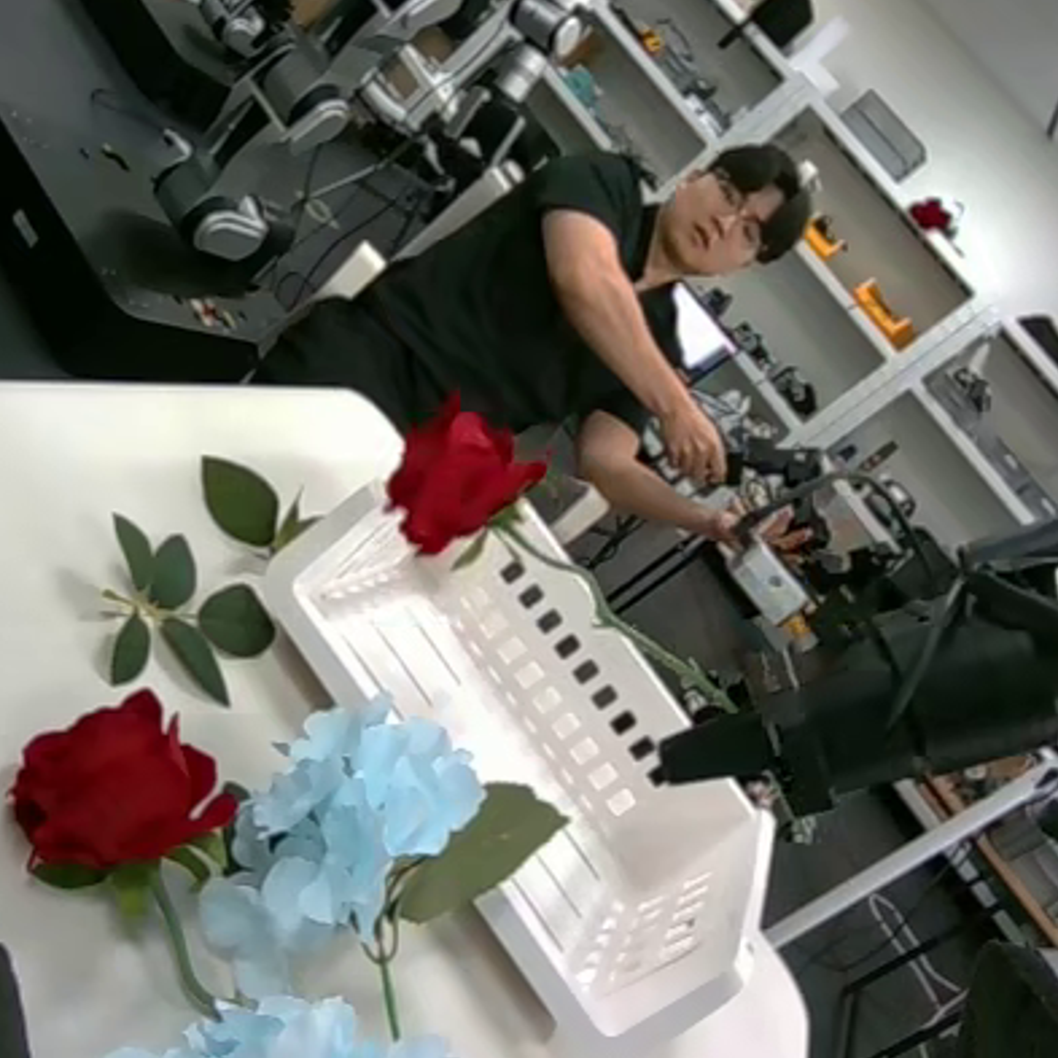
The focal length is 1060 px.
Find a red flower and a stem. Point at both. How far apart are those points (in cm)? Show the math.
Red flower: pixel (111, 787), depth ≈ 41.7 cm
Stem: pixel (192, 983), depth ≈ 44.8 cm
Offset in the image plane ≈ 9.7 cm
Depth offset = 44.8 - 41.7 = 3.1 cm
Total distance = sqrt(offset in the image plane^2 + depth offset^2) = sqrt(9.7^2 + 3.1^2) = 10.2 cm
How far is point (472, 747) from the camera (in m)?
0.760
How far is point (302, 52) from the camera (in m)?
2.191
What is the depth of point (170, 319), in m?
2.124
